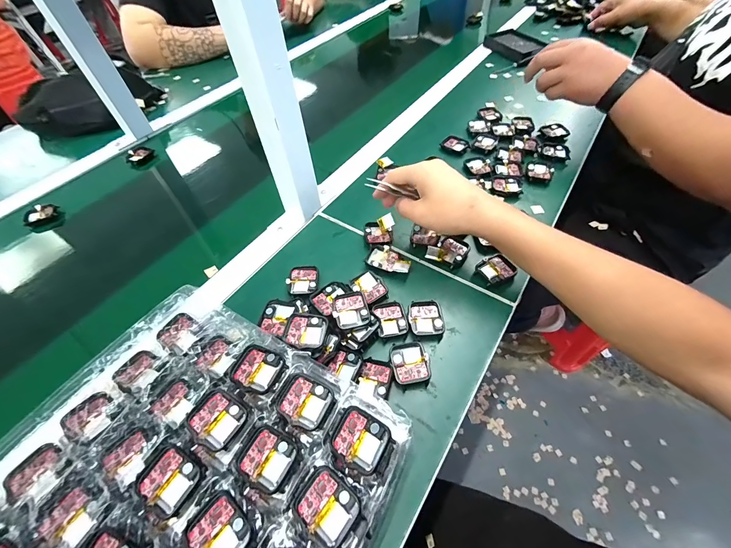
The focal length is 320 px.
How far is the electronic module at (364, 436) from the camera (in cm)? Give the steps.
Edges: (374, 417), (349, 466)
True size ≈ 4.2 cm
Apparent size = √((374 − 349)² + (466 − 417)²) = 55 px
Distance from the camera = focal length × true size ÷ apparent size = 320 × 4.2 ÷ 55 = 24.4 cm
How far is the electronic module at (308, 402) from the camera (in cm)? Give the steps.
Edges: (316, 381), (292, 425)
True size ≈ 4.2 cm
Apparent size = √((316 − 292)² + (425 − 381)²) = 50 px
Distance from the camera = focal length × true size ÷ apparent size = 320 × 4.2 ÷ 50 = 26.9 cm
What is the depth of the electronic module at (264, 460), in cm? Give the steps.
Edges: (283, 435), (254, 486)
True size ≈ 4.5 cm
Apparent size = √((283 − 254)² + (486 − 435)²) = 59 px
Distance from the camera = focal length × true size ÷ apparent size = 320 × 4.5 ÷ 59 = 24.4 cm
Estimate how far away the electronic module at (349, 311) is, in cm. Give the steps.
Edges: (333, 316), (367, 306)
True size ≈ 4.0 cm
Apparent size = √((367 − 333)² + (316 − 306)²) = 35 px
Distance from the camera = focal length × true size ÷ apparent size = 320 × 4.0 ÷ 35 = 36.6 cm
